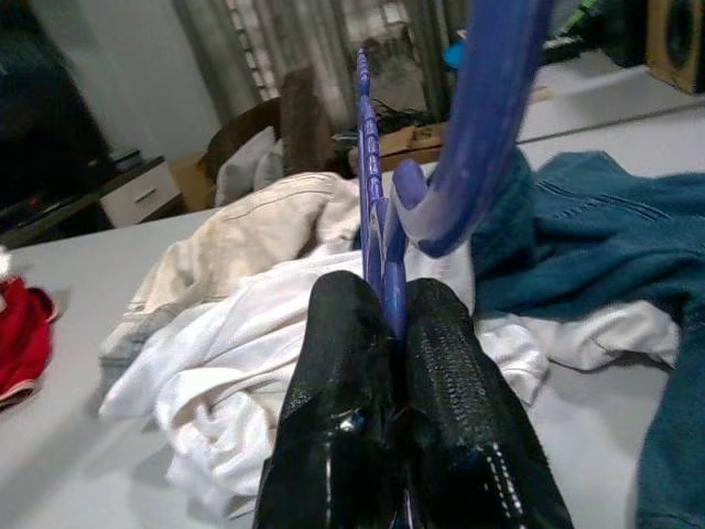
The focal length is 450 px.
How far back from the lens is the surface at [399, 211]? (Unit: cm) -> Roughly 6.9 cm.
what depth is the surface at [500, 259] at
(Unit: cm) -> The surface at [500, 259] sits about 29.6 cm away.
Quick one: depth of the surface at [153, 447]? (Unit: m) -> Close to 0.342 m.
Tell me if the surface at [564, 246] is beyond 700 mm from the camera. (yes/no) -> No
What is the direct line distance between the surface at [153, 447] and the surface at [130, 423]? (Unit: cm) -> Around 5.2 cm, point to point.
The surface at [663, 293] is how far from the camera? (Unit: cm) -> Roughly 24.0 cm.
